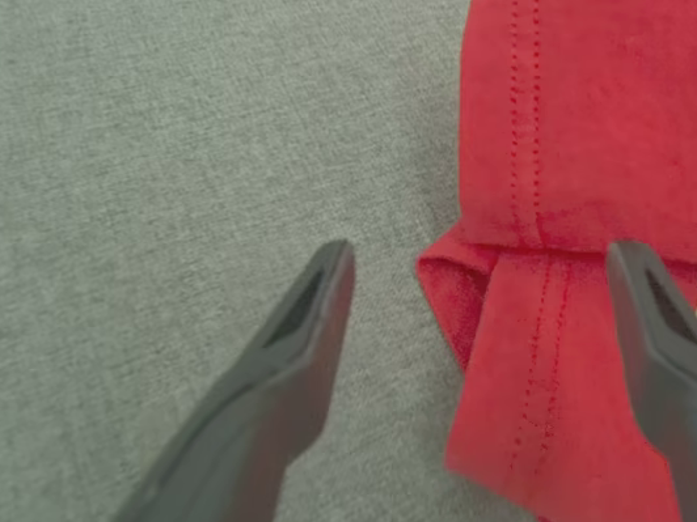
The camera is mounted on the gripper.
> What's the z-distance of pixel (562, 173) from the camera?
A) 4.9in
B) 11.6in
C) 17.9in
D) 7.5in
A
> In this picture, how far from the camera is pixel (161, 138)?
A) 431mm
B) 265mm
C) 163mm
C
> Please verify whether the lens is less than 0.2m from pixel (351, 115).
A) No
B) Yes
B
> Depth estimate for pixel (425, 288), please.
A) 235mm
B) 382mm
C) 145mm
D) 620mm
C
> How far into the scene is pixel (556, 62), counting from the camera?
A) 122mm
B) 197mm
A
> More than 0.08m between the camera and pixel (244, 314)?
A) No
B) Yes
B
